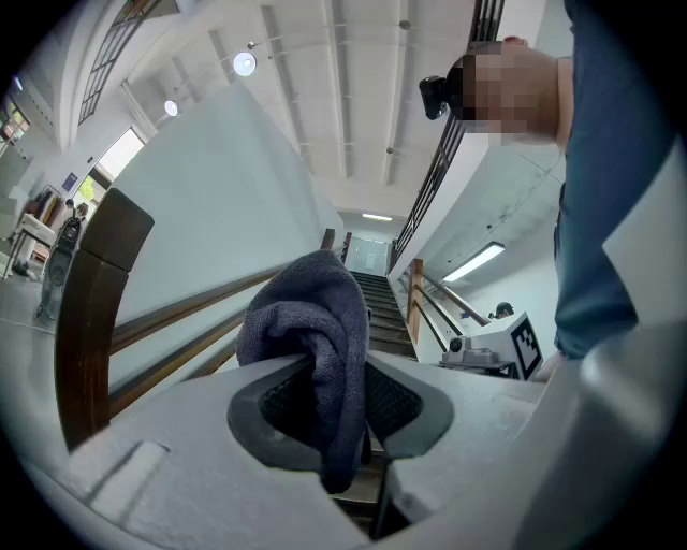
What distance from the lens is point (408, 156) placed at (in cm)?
418.2

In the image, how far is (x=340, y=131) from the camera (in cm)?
390.1

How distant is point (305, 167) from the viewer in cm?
134.6

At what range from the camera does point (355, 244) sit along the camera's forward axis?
667.7 centimetres

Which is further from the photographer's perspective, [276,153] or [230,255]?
[276,153]

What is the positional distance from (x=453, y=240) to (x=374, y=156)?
4237 millimetres

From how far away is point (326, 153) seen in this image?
469.3 centimetres

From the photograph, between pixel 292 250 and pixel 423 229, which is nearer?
pixel 292 250

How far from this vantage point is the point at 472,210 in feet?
4.009

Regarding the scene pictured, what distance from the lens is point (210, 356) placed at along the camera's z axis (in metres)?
0.659

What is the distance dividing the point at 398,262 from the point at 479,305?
5.524 ft

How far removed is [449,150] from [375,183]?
4.364 meters

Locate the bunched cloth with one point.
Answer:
(312,345)

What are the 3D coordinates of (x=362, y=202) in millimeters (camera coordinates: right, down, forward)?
(716, -2497, 5440)

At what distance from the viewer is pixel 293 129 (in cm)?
398.8

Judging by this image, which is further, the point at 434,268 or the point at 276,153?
the point at 434,268

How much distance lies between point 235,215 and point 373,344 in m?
1.639

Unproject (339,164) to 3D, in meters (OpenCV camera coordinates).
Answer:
(-0.079, -3.791, 5.068)
